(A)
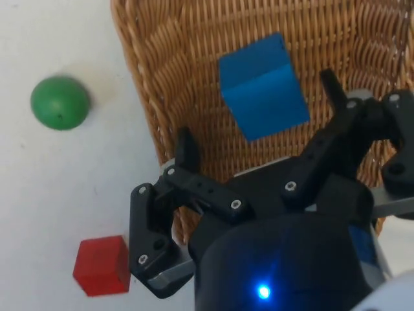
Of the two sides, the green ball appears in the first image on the left.
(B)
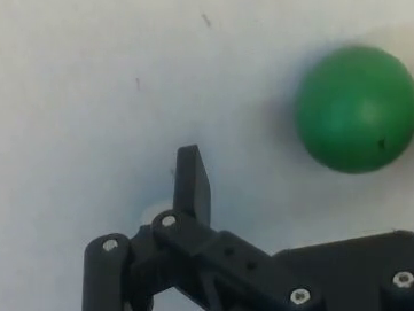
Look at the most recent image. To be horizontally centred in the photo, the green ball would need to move left.
